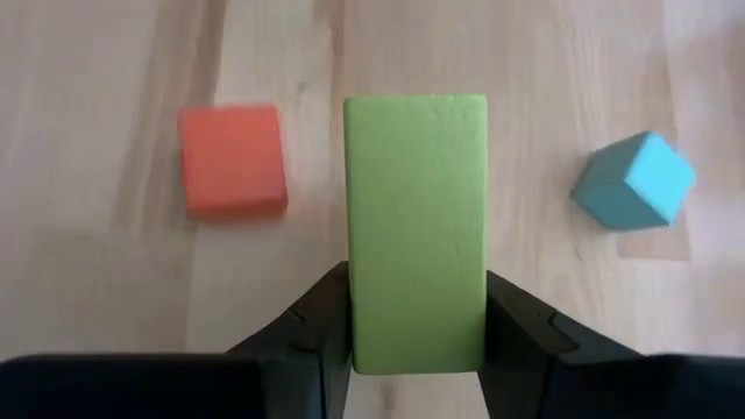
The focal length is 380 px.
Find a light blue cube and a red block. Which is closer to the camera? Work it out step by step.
Light blue cube: at (637, 178), depth ≈ 15.5 cm
Red block: at (228, 135), depth ≈ 11.3 cm
Comparison: 11.3 < 15.5
Answer: red block
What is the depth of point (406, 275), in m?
0.080
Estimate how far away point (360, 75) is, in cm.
16.1
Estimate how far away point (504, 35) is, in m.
0.186
